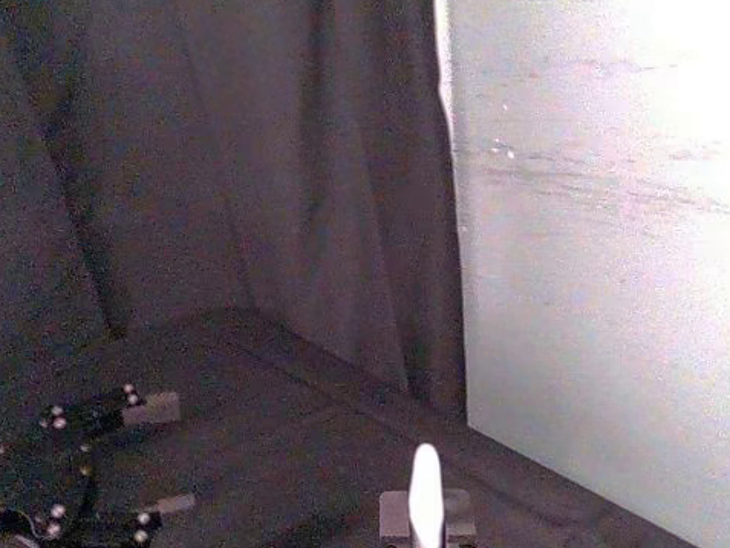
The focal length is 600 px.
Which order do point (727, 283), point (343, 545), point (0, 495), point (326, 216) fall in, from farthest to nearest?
point (326, 216) > point (727, 283) > point (343, 545) > point (0, 495)

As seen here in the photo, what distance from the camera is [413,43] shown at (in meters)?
0.77

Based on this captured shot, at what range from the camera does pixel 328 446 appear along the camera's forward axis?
52.4 cm

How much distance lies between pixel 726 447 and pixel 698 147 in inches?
13.26

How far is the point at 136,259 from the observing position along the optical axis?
780mm

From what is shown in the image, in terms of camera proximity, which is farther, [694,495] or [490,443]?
[694,495]

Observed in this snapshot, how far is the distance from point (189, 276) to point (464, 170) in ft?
1.33

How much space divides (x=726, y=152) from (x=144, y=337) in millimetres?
702

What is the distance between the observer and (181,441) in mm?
555

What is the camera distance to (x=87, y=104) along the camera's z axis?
0.70 meters

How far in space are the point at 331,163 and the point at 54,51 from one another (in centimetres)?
34.6

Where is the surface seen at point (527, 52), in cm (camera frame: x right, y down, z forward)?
(19.3, -26.3, 71.3)

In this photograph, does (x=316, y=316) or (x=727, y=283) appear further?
(x=316, y=316)

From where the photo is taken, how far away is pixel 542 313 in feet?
2.65

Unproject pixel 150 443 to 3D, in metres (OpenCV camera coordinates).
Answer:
(-0.197, 0.156, 0.558)

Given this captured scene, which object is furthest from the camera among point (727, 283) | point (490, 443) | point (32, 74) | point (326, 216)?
point (326, 216)

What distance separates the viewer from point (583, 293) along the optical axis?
2.454ft

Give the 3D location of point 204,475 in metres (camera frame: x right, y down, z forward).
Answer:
(-0.134, 0.169, 0.505)

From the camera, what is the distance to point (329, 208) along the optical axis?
0.85 m

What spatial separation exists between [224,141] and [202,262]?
0.17m

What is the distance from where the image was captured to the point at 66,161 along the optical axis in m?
0.70

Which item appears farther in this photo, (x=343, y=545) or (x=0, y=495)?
(x=343, y=545)

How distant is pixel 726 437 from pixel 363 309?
0.49 meters
